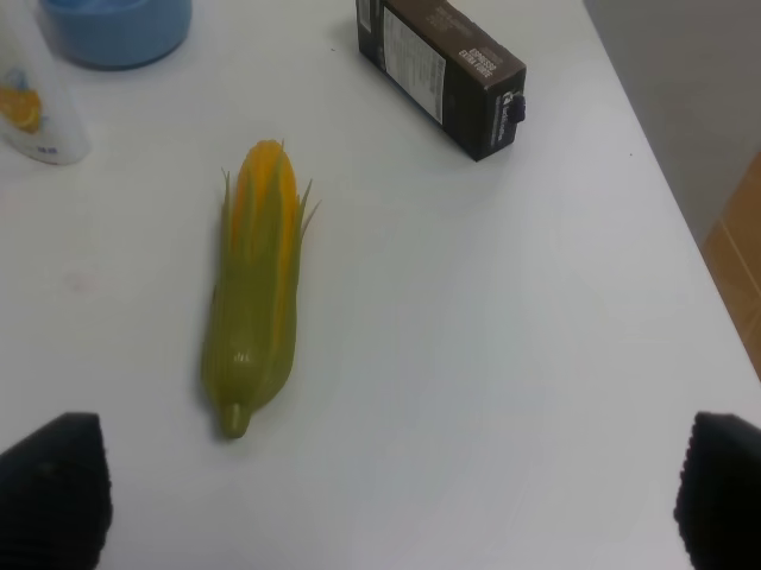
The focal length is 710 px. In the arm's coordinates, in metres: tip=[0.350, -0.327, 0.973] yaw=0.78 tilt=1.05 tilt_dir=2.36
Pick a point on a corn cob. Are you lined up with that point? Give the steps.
Corn cob: at (252, 287)
Going straight down, the gripper lands: below the picture
Gap right in the picture ≈ -0.076 m
Gap up in the picture ≈ 0.186 m
Picture right, in the arm's axes = (cos(yaw), sin(yaw)) = (cos(0.78), sin(0.78)) = (0.711, 0.703)
Picture up, in the arm's axes = (-sin(yaw), cos(yaw)) = (-0.703, 0.711)
Move = gap right × picture right + gap up × picture up = -0.076 × (0.711, 0.703) + 0.186 × (-0.703, 0.711) = (-0.185, 0.079) m
Target = tip + move = (0.350, -0.327) + (-0.185, 0.079) = (0.165, -0.248) m
Distance to move = √((-0.185)² + 0.079²) = 0.201 m
Lined up (within 0.02 m)? 0.201 ≥ 0.02, so no
